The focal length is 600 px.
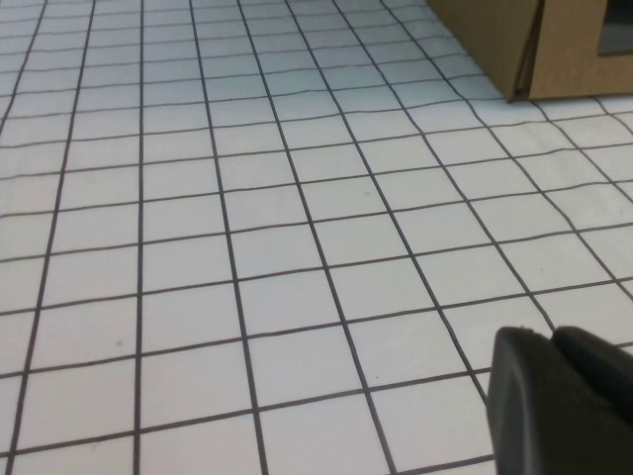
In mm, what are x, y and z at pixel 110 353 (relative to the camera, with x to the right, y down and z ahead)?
(-83, 45, 252)

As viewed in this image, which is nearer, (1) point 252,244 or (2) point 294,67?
(1) point 252,244

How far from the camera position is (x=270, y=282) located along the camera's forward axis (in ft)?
0.933

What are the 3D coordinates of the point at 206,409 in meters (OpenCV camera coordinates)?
(-0.040, 0.063, 0.232)

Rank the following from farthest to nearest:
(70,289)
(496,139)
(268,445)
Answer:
(496,139), (70,289), (268,445)

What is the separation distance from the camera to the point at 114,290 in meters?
0.279

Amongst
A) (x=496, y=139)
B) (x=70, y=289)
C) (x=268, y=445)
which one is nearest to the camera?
(x=268, y=445)

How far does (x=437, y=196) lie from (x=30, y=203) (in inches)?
8.80

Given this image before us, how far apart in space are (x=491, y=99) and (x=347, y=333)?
0.239m

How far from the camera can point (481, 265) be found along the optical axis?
29.4cm

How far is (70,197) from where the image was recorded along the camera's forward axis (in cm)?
33.3

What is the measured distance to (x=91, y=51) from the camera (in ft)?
1.561

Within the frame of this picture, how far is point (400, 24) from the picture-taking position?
52.2 cm

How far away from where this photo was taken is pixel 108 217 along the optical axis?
320 millimetres

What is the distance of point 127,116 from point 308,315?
0.701 feet

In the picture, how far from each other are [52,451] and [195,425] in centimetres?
5.1

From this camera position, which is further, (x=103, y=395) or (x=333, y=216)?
(x=333, y=216)

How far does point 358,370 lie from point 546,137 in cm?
22.4

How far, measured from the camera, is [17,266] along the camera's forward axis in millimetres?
291

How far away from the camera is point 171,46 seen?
485 millimetres

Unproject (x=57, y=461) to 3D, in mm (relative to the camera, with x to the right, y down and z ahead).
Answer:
(-90, 77, 215)

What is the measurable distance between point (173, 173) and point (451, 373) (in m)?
0.197

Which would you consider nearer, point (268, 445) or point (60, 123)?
point (268, 445)
